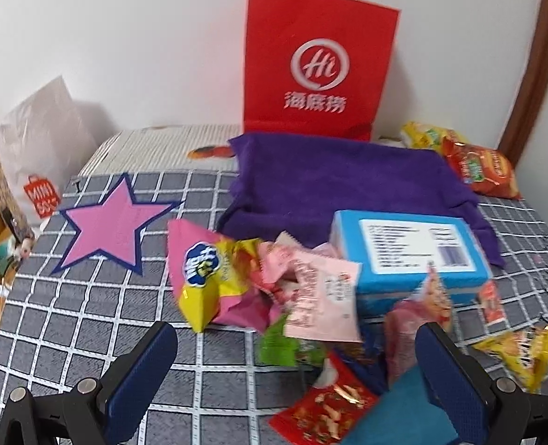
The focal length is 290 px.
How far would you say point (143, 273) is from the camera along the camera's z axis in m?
0.272

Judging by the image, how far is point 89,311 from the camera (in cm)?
23.0

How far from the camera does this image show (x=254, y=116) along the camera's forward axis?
446mm

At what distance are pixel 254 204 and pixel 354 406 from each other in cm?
21.5

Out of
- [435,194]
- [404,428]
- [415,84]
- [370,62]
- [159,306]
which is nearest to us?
[404,428]

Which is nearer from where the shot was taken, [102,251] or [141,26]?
[102,251]

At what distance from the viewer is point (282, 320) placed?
202 millimetres

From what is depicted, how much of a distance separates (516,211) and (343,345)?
0.483 meters

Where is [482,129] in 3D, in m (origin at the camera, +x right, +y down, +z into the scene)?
(0.539, -0.259, 0.578)

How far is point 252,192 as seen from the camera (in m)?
0.344

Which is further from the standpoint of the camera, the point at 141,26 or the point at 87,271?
the point at 141,26

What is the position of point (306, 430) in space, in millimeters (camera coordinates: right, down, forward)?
(20, 140, 156)

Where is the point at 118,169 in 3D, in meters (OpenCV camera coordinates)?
(-0.257, -0.091, 0.418)

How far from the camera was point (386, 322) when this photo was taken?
177 millimetres

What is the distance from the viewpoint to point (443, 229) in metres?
0.263

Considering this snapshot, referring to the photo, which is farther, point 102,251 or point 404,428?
point 102,251

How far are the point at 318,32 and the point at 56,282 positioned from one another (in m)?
0.463

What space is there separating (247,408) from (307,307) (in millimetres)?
92

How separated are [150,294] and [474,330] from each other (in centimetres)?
33.7

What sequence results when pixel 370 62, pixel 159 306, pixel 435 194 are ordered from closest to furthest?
1. pixel 159 306
2. pixel 370 62
3. pixel 435 194

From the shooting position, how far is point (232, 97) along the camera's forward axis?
1.714ft

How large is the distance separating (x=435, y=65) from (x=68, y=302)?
736 millimetres

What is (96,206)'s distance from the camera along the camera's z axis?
0.343m
